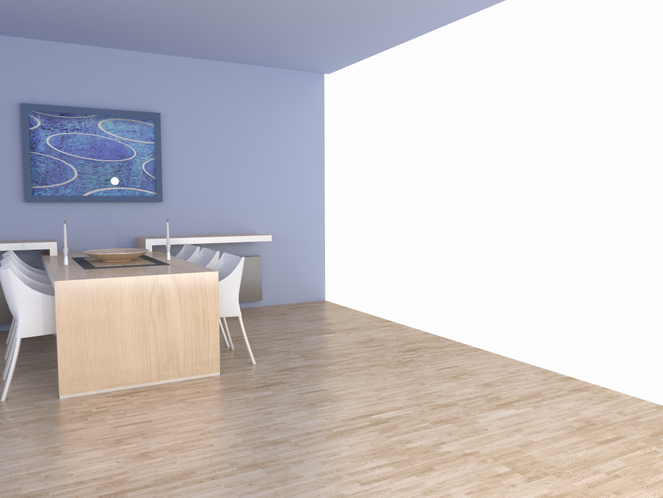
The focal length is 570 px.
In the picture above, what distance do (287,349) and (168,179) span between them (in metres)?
2.46

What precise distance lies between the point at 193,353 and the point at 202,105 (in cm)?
320

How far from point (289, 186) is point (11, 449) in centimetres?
438

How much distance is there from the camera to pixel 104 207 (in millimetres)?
5712

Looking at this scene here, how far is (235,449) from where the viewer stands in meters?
2.76

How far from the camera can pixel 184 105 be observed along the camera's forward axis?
602 centimetres

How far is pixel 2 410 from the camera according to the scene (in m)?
3.28

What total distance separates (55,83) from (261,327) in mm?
3016

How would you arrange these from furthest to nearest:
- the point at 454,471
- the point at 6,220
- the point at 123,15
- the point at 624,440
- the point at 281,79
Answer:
the point at 281,79
the point at 6,220
the point at 123,15
the point at 624,440
the point at 454,471

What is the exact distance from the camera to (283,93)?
21.5ft

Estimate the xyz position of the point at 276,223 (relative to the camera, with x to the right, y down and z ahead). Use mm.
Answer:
(-637, -294, 6608)

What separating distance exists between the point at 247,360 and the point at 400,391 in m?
1.29

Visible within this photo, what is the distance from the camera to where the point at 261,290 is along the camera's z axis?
6.49m

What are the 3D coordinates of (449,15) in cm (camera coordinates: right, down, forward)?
(96, -190, 468)

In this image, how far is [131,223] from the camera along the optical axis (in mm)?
5844

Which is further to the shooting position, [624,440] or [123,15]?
[123,15]

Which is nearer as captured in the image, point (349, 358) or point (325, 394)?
point (325, 394)

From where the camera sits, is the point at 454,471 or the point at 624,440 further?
the point at 624,440

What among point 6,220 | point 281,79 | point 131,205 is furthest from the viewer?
point 281,79

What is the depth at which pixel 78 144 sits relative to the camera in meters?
5.50

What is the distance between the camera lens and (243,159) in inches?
251

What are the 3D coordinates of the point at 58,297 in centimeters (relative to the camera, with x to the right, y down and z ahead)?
(-163, 29, 343)

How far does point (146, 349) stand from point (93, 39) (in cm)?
323
